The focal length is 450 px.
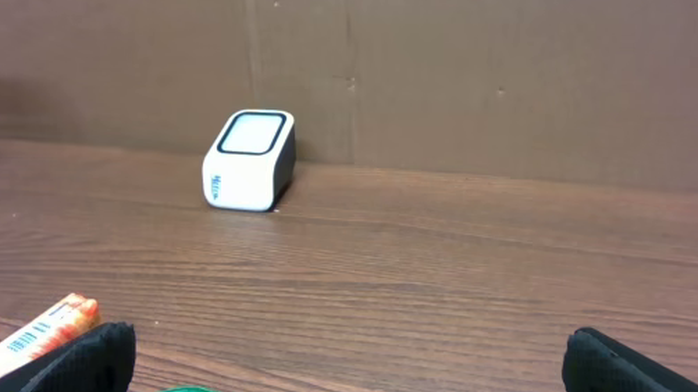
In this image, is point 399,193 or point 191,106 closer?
point 399,193

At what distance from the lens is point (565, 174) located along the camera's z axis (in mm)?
588

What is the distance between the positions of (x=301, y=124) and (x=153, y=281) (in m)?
0.32

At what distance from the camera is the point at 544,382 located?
1.017 feet

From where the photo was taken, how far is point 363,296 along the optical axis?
39.5 cm

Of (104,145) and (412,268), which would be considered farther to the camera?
(104,145)

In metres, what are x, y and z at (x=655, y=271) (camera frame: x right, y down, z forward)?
(0.284, 0.070, 0.416)

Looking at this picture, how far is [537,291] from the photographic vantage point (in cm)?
39.5

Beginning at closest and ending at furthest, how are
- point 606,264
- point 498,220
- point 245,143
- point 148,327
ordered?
point 148,327
point 606,264
point 498,220
point 245,143

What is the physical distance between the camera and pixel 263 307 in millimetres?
386

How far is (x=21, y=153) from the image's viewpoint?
2.418 feet

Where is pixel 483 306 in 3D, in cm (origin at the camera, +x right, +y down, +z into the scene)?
(11.3, 9.3, 38.0)

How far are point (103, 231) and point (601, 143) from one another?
1.977ft

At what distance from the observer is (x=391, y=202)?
553 mm

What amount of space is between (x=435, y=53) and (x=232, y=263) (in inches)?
13.87

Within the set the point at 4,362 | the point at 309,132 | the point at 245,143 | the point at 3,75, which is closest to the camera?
the point at 4,362

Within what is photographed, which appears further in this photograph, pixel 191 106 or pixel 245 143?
pixel 191 106

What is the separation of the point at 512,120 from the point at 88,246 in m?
0.52

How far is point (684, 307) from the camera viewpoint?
0.37 metres

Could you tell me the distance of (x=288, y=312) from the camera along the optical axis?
0.38m

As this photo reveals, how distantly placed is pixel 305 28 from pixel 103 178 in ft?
1.16

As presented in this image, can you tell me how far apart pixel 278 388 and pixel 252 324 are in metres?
0.07

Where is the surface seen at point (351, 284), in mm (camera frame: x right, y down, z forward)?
(2, 80, 412)
